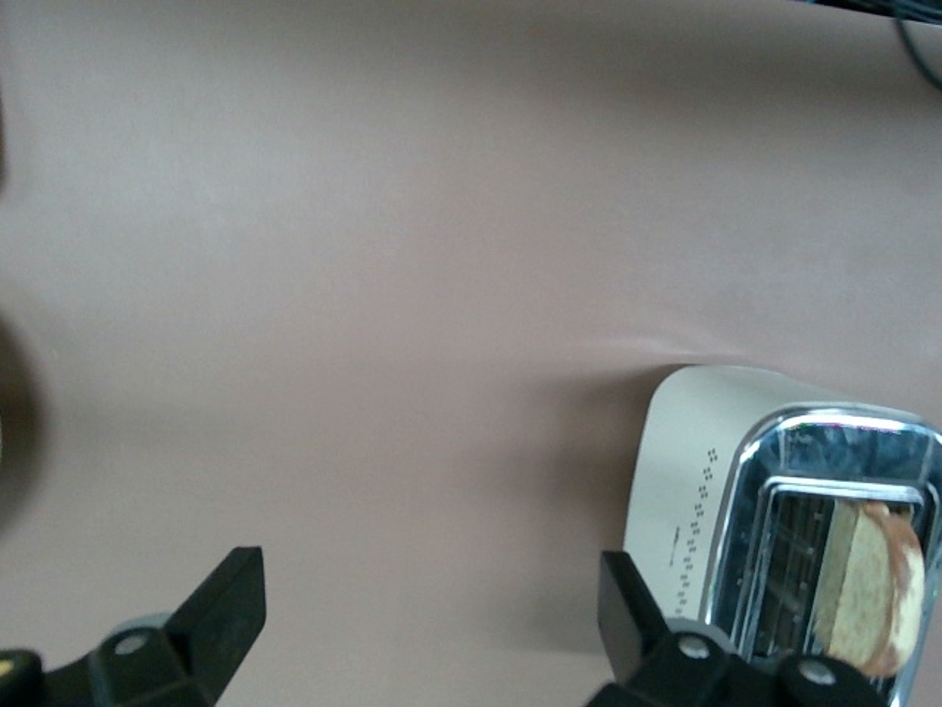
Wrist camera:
Distance between end-effector fingertips and the brown bread seen at (879, 582) in centimeters? Just the number.

32.1

my fingertips and the toaster seen at (692, 486): how far apart in centimeters? Just the number.

29.4

